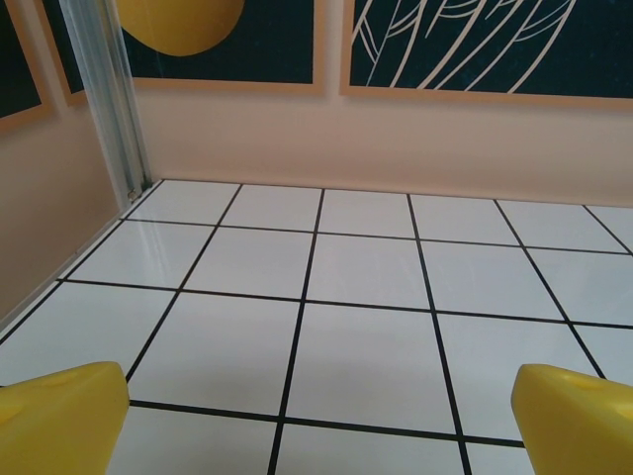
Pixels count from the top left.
Which one is more in the foreground, point (x=572, y=272) or point (x=288, y=332)? Format: JSON
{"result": "point (x=288, y=332)"}

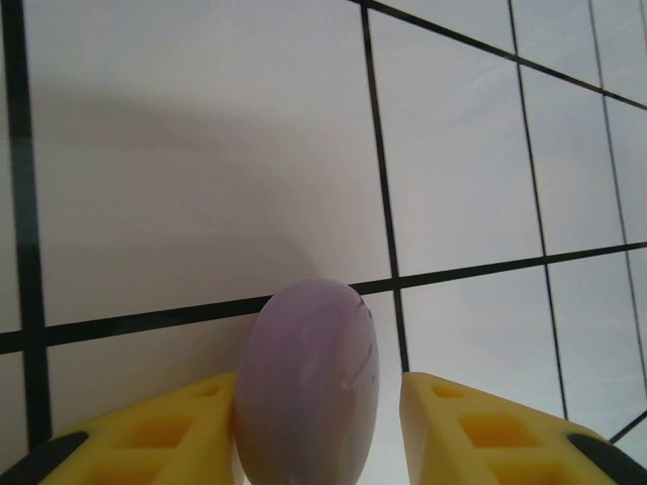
Which one is more in the foreground, point (x=517, y=71) or point (x=437, y=374)? Format: JSON
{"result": "point (x=437, y=374)"}

